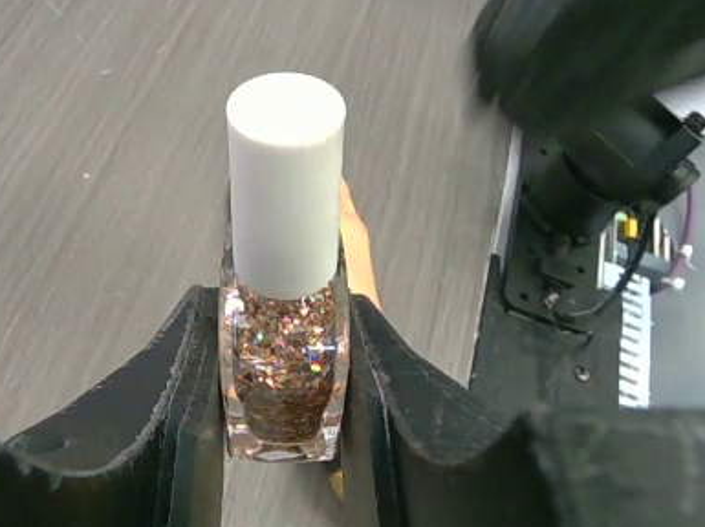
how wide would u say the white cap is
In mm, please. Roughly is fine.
14

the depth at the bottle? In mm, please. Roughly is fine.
103

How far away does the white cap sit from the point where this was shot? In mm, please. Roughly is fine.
90

